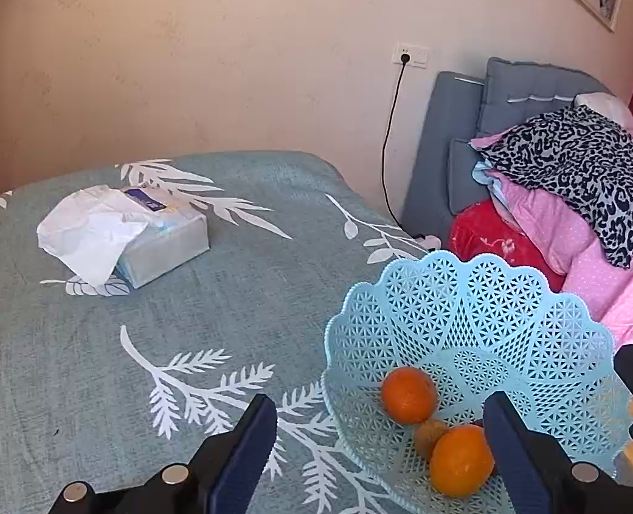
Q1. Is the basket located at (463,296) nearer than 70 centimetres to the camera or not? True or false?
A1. true

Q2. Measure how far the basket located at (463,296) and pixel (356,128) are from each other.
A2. around 127.2 centimetres

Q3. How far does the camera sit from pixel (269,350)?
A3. around 28.1 centimetres

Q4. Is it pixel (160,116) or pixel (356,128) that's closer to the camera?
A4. pixel (160,116)

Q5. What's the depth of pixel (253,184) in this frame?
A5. around 49.3 centimetres

